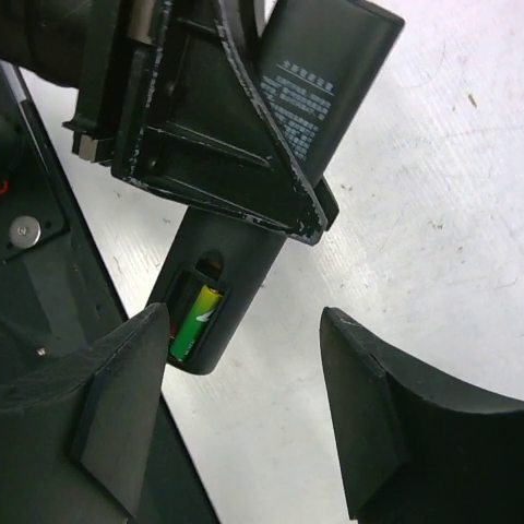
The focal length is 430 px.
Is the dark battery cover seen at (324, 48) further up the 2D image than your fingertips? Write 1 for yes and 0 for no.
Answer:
1
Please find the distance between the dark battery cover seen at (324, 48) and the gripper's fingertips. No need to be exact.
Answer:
0.10 metres
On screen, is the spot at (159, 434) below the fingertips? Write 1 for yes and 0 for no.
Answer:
1
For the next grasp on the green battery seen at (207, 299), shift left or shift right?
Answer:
Left
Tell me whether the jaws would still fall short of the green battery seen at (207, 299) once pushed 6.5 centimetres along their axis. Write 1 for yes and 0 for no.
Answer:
0
